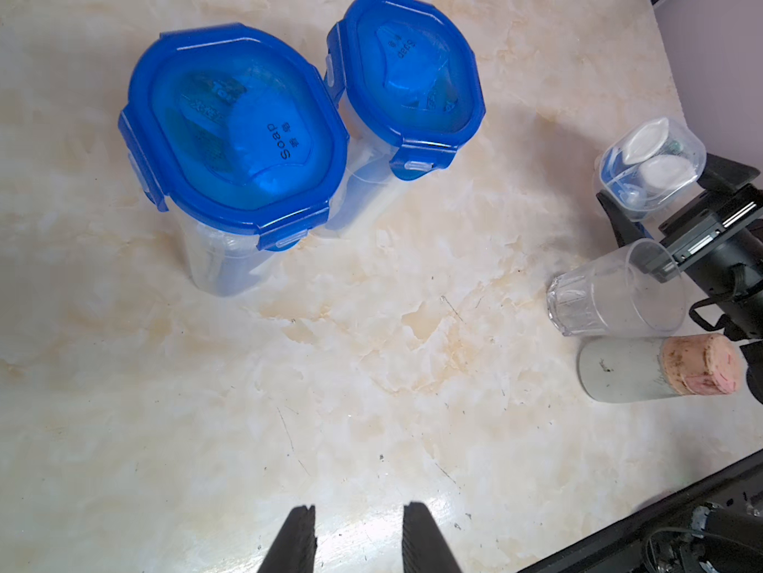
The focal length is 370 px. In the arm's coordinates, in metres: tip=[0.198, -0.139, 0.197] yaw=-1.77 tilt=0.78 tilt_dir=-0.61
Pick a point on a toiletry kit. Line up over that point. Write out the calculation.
Toiletry kit: pixel (646, 144)
Where the gripper would land: (260, 454)
Offset right in the image ≈ 0.294 m
Offset up in the image ≈ 0.232 m
Image right, in the arm's axes = (cos(yaw), sin(yaw)) = (cos(-1.77), sin(-1.77)) = (-0.198, -0.980)
Image up, in the arm's axes = (-sin(yaw), cos(yaw)) = (0.980, -0.198)
Move = offset right × image right + offset up × image up = 0.294 × (-0.198, -0.980) + 0.232 × (0.980, -0.198) = (0.169, -0.334) m
Goal = tip + move = (0.198, -0.139) + (0.169, -0.334) = (0.367, -0.473) m
Length of the move = √(0.169² + (-0.334)²) = 0.374 m
Lined up to begin with (within 0.02 m)? 0.374 ≥ 0.02, so no
